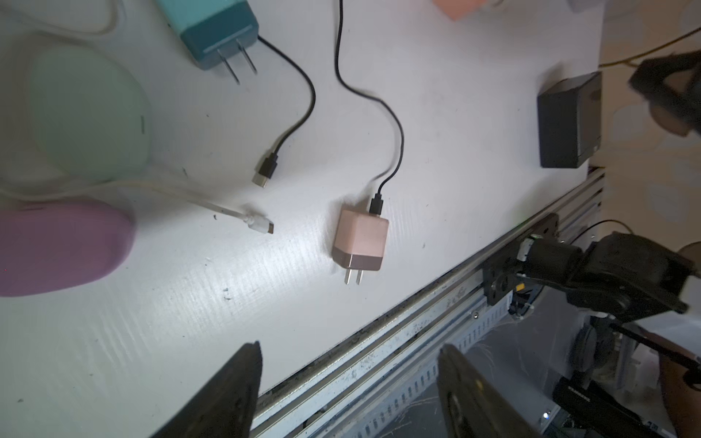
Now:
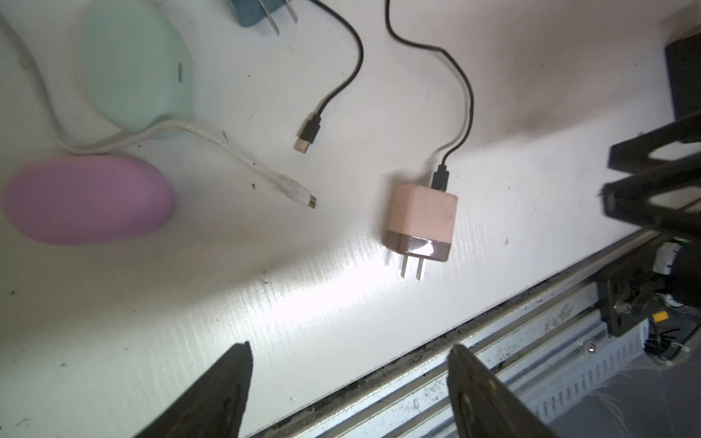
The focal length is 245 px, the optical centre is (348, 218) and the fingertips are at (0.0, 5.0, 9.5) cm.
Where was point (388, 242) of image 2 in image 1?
[335, 257]
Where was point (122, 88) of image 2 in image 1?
[81, 145]
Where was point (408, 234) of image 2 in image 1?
[351, 253]
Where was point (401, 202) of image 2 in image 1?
[345, 228]
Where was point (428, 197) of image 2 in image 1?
[366, 222]
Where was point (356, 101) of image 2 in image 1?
[309, 138]
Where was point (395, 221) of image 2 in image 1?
[341, 241]
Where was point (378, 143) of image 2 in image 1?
[327, 174]
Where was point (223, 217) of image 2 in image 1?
[186, 247]
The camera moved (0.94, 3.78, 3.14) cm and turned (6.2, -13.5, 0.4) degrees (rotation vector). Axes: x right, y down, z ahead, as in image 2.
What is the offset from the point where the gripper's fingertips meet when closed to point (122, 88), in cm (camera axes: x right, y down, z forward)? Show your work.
Same point in image 1: (81, 145)
Lens distortion: small
With the camera's turn undone = (81, 145) rotated by (-6.2, 13.5, -0.4) degrees = (187, 185)
Parallax in y = 185 − 88 = 97 px
Pixels from centre = 185 − 218 = -33 px
Depth = (focal length × move down − pixels from centre × move ahead) ÷ parallax = (245 × 3.78 − (-33) × 3.14) ÷ 97 = (926.1 − (-103.62)) ÷ 97 = 1029.72 ÷ 97 = 10.6 cm
Right of the camera ≈ -9.8 cm
Down from the camera ≈ -5.3 cm
From the fingertips = (right, down, depth) − fingertips = (-9.8, -5.3, 10.6) − (0.0, 5.0, 9.5) = (-9.8, -10.3, 1.1) cm
Between the fingers? no
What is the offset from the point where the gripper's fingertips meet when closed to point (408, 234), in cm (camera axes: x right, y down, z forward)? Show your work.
Same point in image 1: (351, 253)
Lens distortion: small
With the camera's turn undone = (351, 253) rotated by (-6.2, 13.5, -0.4) degrees = (411, 282)
Parallax in y = 282 − 234 = 48 px
Pixels from centre = 282 − 218 = 64 px
Depth = (focal length × move down − pixels from centre × move ahead) ÷ parallax = (245 × 3.78 − 64 × 3.14) ÷ 48 = (926.1 − 200.96) ÷ 48 = 725.14 ÷ 48 = 15.1 cm
Right of the camera = (x − centre x) × depth ÷ focal length = (408 − 348) × 15.1 ÷ 245 = 3.7 cm
Down from the camera = (y − centre y) × depth ÷ focal length = (234 − 218) × 15.1 ÷ 245 = 1.0 cm
From the fingertips = (right, down, depth) − fingertips = (3.7, 1.0, 15.1) − (0.0, 5.0, 9.5) = (3.7, -4.0, 5.6) cm
Between the fingers? no
